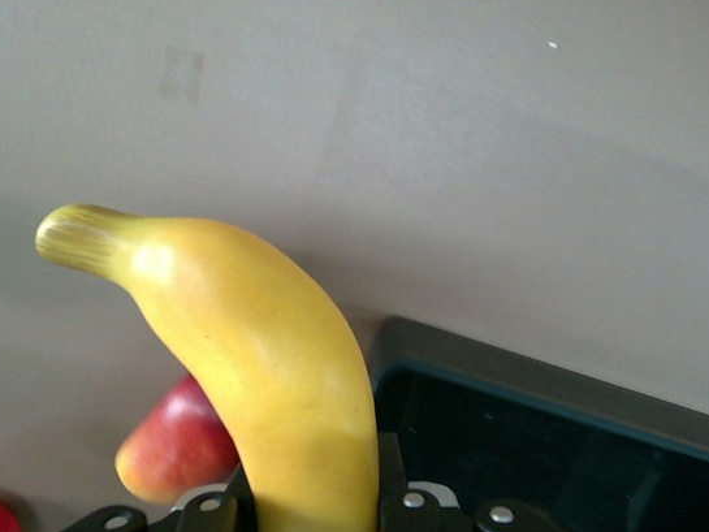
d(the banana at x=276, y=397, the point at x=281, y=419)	0.5 cm
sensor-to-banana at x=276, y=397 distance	11.5 cm
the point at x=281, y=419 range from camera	11.6 cm
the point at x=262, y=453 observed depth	11.8 cm
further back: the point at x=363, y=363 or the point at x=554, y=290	The point at x=554, y=290
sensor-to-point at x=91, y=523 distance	10.8 cm
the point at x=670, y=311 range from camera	32.1 cm
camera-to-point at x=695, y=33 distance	28.6 cm
